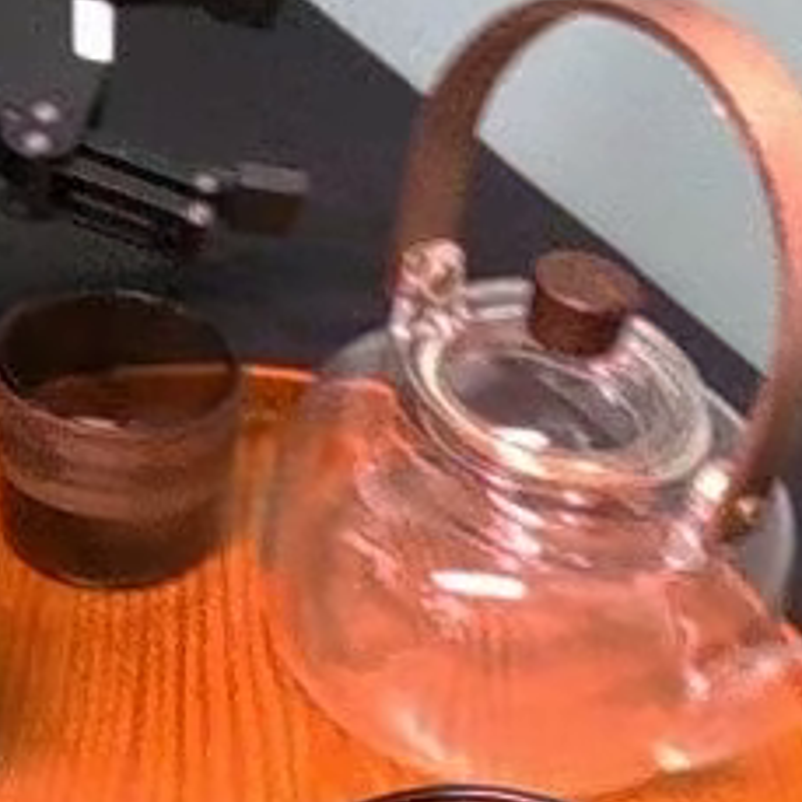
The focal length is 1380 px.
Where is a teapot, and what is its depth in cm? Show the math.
Location: (523, 527)
Opposite edges: (498, 16), (608, 789)
Apparent size = √((608 - 498)² + (789 - 16)²) = 781 px
Real size ≈ 18.6 cm
Distance = focal length × real size / apparent size = 1380 × 18.6 / 781 = 32.9 cm
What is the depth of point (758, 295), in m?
0.563
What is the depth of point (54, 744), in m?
0.351
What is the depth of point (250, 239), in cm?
56.8
